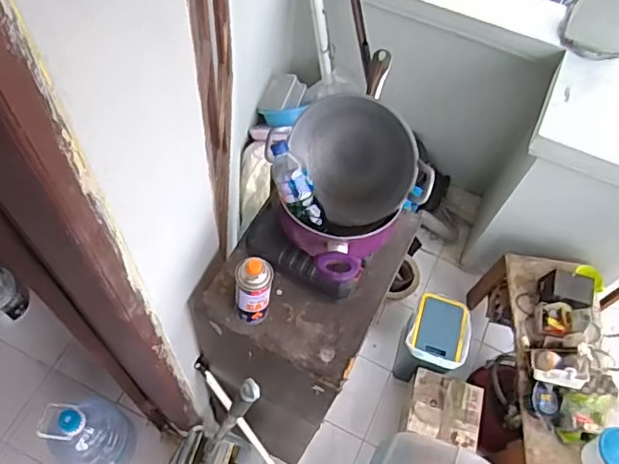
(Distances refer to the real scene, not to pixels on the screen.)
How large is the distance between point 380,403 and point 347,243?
1.32m

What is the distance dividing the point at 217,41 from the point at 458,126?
5.275 feet

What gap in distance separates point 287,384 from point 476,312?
2.953 feet

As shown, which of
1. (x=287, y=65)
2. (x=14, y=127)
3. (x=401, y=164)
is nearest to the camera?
(x=14, y=127)

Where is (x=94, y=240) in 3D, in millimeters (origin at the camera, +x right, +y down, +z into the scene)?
(-264, 11, 660)

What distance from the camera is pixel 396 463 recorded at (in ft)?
5.63

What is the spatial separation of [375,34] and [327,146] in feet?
5.66

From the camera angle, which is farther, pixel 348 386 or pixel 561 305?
pixel 348 386

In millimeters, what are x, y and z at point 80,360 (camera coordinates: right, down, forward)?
(-884, 499, 2070)

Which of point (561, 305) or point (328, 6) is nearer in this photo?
point (561, 305)

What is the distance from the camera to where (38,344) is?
217.5 centimetres

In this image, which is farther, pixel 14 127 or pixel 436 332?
pixel 436 332

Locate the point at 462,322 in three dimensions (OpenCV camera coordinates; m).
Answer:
(0.549, 0.325, 1.989)

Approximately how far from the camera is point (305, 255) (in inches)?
42.51

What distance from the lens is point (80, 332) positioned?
101.1 centimetres

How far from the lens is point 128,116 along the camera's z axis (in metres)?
0.70

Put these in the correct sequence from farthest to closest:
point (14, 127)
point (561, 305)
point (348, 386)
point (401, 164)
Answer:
point (348, 386)
point (561, 305)
point (401, 164)
point (14, 127)

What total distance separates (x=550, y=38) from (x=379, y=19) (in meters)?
0.78

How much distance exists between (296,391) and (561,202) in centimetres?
124.6

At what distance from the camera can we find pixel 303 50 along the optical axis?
2.40m

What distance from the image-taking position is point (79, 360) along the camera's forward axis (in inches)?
81.35

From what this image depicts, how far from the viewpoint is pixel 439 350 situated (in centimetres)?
195.2

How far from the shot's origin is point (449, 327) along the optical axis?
6.497ft
